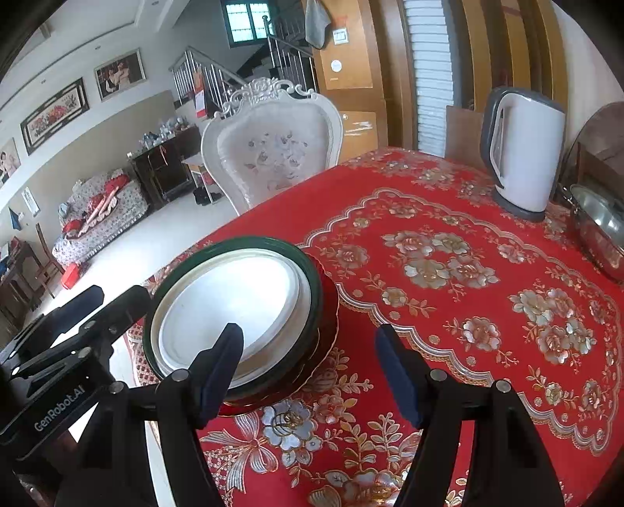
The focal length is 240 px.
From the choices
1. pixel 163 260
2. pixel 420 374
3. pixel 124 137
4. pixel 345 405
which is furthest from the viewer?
pixel 124 137

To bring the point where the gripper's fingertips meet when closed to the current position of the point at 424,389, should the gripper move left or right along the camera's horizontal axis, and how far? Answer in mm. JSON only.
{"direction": "right", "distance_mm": 38}

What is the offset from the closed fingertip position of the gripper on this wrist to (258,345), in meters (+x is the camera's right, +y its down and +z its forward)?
(-0.034, 0.015, 0.017)

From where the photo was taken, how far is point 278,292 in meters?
0.188

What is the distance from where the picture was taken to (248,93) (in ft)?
2.066

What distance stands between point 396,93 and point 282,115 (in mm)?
570

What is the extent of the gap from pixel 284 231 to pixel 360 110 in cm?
92.8

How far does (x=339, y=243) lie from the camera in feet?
1.134

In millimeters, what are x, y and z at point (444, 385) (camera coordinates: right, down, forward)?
(47, 41, 66)

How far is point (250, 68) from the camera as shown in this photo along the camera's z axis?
3132 mm

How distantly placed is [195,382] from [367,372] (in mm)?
173

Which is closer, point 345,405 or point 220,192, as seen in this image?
point 345,405

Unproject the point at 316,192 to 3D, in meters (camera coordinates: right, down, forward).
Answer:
(0.016, -0.151, 0.483)

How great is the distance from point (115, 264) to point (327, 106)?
2463mm

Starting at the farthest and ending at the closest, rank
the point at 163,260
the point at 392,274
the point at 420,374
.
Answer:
the point at 163,260 → the point at 392,274 → the point at 420,374

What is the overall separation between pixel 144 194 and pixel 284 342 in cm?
332.3

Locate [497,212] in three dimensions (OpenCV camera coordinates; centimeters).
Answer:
(35.5, -10.0, 34.7)

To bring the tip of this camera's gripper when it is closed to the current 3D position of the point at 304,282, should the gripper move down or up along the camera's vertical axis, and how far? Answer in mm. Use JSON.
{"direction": "up", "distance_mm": 23}

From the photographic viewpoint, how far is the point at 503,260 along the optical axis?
266 millimetres

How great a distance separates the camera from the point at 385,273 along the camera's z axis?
290mm

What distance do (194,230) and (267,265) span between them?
210.6 cm

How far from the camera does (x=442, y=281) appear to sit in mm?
264

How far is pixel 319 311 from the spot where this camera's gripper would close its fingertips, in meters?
0.042

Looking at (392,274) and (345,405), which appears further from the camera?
(392,274)

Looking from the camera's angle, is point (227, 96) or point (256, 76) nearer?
point (227, 96)

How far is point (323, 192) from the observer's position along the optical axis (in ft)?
1.559

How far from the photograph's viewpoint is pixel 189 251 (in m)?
0.399
